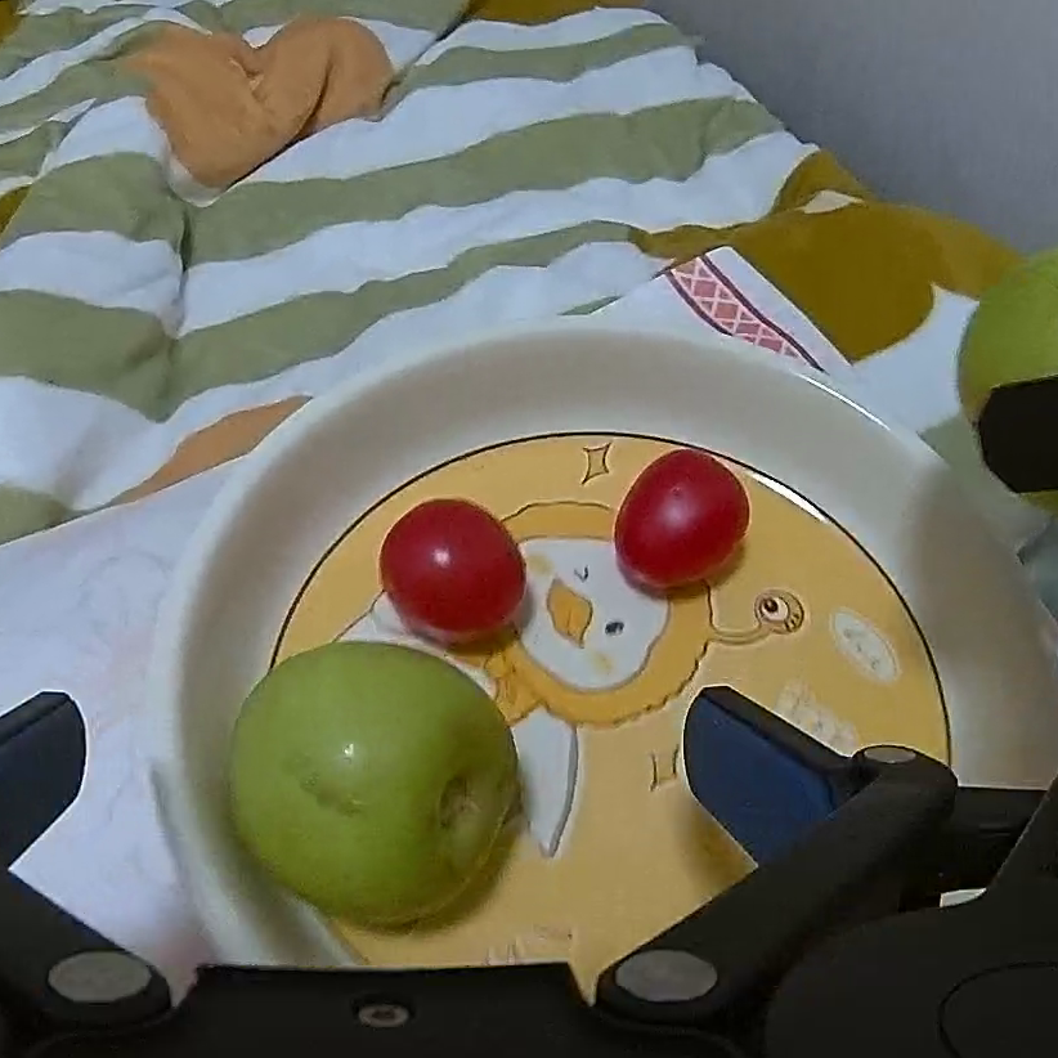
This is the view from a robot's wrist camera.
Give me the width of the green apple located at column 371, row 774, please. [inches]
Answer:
2.2 in.
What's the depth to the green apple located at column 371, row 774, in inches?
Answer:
6.2 in.
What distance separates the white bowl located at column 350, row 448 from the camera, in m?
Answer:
0.235 m.
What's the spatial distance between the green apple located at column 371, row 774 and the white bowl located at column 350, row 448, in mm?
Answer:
96 mm.
